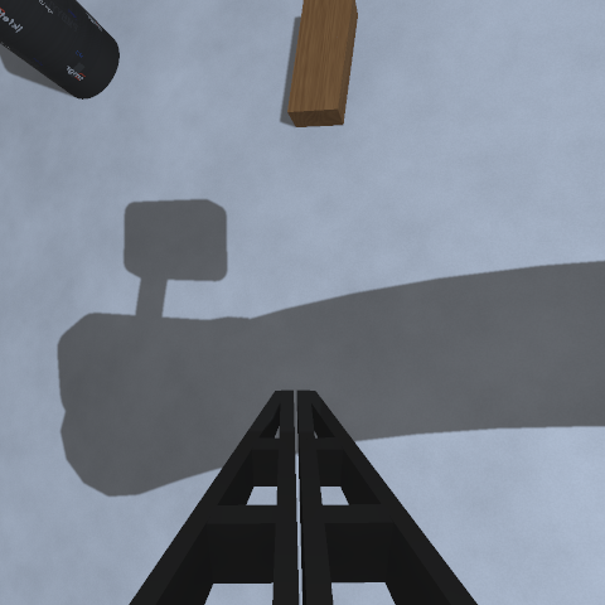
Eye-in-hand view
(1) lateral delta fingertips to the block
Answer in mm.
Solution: Right by 17 mm.
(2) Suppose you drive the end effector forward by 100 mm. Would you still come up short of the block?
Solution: Yes.
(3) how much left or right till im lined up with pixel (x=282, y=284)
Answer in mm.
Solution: Left by 5 mm.
